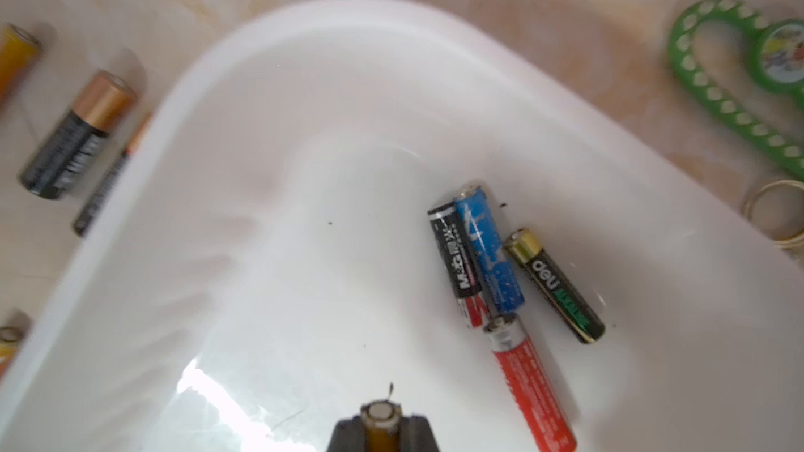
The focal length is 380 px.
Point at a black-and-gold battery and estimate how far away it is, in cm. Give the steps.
Position in the image: (70, 146)
Edges: (36, 194), (121, 79)
Size in the image = √((121 − 36)² + (194 − 79)²) = 143 px
True size ≈ 5.1 cm
Distance from the camera = focal length × true size / size in the image = 380 × 5.1 / 143 = 13.6 cm
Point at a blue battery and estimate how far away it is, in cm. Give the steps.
Position in the image: (497, 269)
Edges: (466, 187), (512, 311)
Size in the image = √((512 − 466)² + (311 − 187)²) = 132 px
True size ≈ 4.3 cm
Distance from the camera = focal length × true size / size in the image = 380 × 4.3 / 132 = 12.4 cm
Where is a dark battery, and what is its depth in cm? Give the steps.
Position in the image: (448, 227)
Edges: (440, 205), (480, 327)
Size in the image = √((480 − 440)² + (327 − 205)²) = 128 px
True size ≈ 4.2 cm
Distance from the camera = focal length × true size / size in the image = 380 × 4.2 / 128 = 12.5 cm
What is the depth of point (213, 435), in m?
0.147
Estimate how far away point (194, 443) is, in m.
0.148
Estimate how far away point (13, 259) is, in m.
0.152
